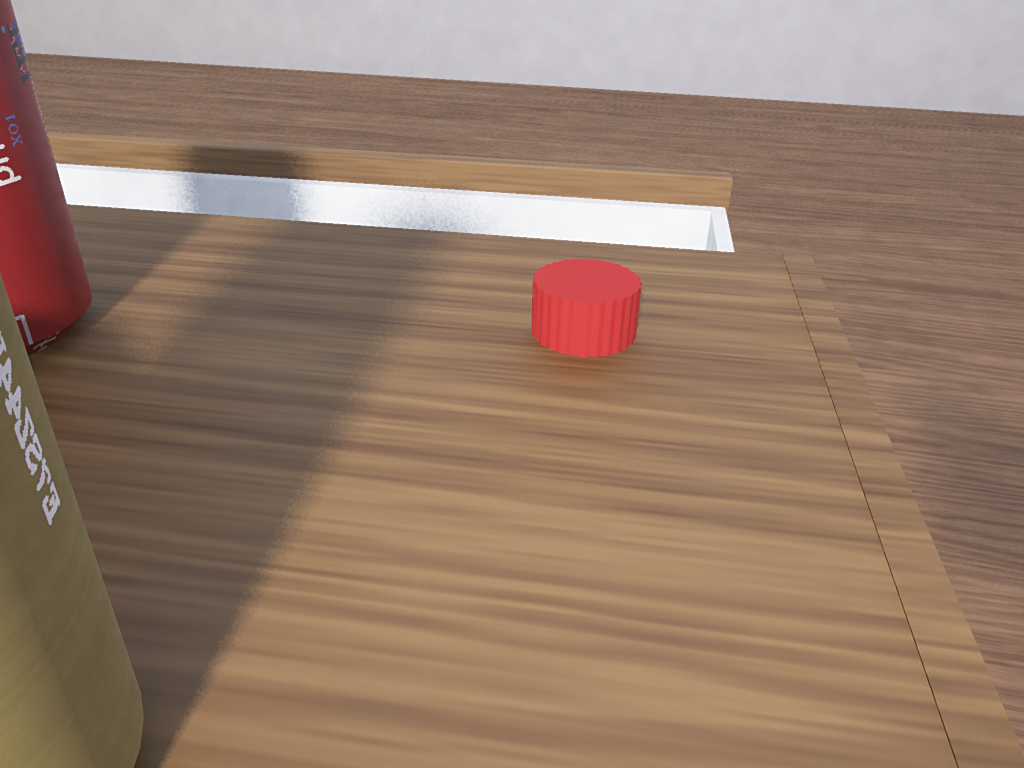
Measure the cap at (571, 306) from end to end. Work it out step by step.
Actual size ≈ 3.2 cm
Opposite edges: (532, 304), (638, 311)
Size in pixels = sqrt((638 - 532)^2 + (311 - 304)^2) = 106 px
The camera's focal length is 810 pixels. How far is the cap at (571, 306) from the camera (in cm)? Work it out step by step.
Distance from the camera = focal length * actual size / size in pixels = 810 * 3.2 / 106 = 24.5 cm
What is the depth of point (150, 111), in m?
2.31
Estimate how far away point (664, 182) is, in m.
0.45
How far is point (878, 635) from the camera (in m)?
0.15
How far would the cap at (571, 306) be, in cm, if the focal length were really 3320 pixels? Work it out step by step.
Distance from the camera = focal length * actual size / size in pixels = 3320 * 3.2 / 106 = 100.2 cm
